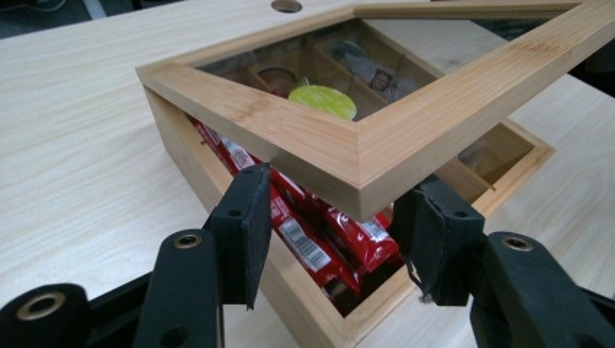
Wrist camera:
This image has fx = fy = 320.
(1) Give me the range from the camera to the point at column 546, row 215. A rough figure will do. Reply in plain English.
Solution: The camera depth at the point at column 546, row 215 is 294 millimeters.
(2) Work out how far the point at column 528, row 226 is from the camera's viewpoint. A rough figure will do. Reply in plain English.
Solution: The point at column 528, row 226 is at a depth of 284 millimeters.
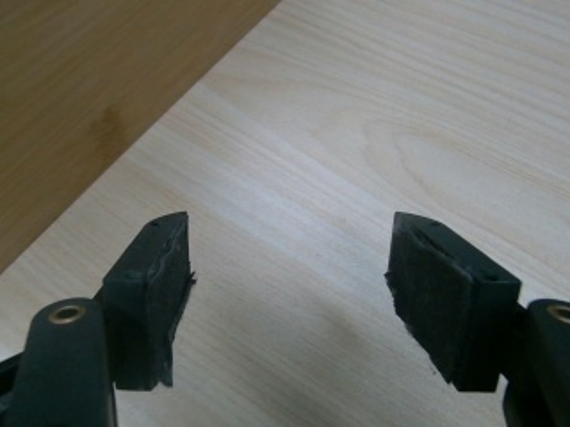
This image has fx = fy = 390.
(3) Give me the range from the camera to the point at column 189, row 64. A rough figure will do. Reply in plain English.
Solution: The camera depth at the point at column 189, row 64 is 156 millimeters.
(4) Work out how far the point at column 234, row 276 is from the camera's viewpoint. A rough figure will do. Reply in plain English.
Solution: The point at column 234, row 276 is at a depth of 127 millimeters.
